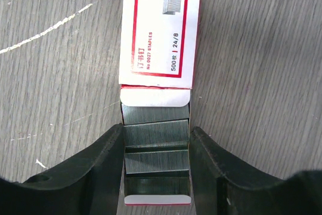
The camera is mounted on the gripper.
if the hand moves 2 cm straight ahead, does it still fall short of the staple box at (x=161, y=19)
Options: No | Yes
Yes
Sideways distance, fingertips to the staple box at (x=161, y=19), in cm?
Right by 0.4 cm.
What's the distance from the claw tips to the inner tray at (x=157, y=199)?
Options: 3.9 cm | 2.4 cm
3.9 cm
